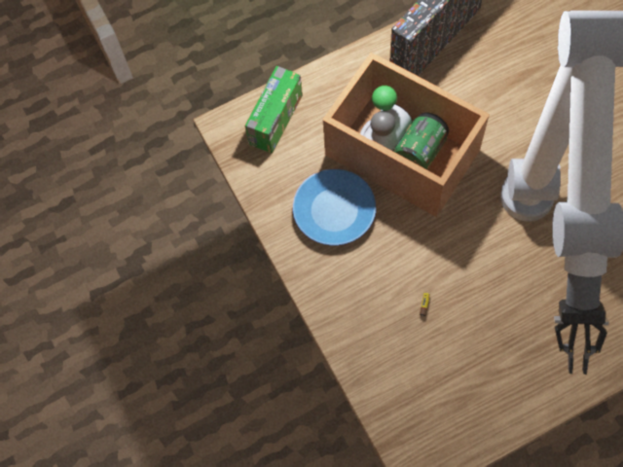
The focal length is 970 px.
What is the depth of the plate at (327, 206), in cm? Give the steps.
True size ≈ 18.4 cm
Opposite edges: (293, 206), (375, 206)
Size in pixels = 375 − 293 = 82 px
Distance = focal length × true size / size in pixels = 970 × 18.4 / 82 = 217.7 cm
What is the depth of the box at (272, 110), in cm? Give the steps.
True size ≈ 19.3 cm
Opposite edges: (254, 146), (293, 72)
Size in pixels = √((293 − 254)² + (146 − 72)²) = 84 px
Distance = focal length × true size / size in pixels = 970 × 19.3 / 84 = 222.9 cm
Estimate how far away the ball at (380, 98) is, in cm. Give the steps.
True size ≈ 5.3 cm
Opposite edges: (372, 102), (395, 94)
Size in pixels = √((395 − 372)² + (102 − 94)²) = 24 px
Distance = focal length × true size / size in pixels = 970 × 5.3 / 24 = 214.2 cm
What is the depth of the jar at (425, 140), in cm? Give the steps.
True size ≈ 8.3 cm
Opposite edges: (408, 129), (439, 149)
Size in pixels = √((439 − 408)² + (149 − 129)²) = 37 px
Distance = focal length × true size / size in pixels = 970 × 8.3 / 37 = 217.6 cm
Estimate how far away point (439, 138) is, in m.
2.170
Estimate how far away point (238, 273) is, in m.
3.128
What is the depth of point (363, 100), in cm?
225.6
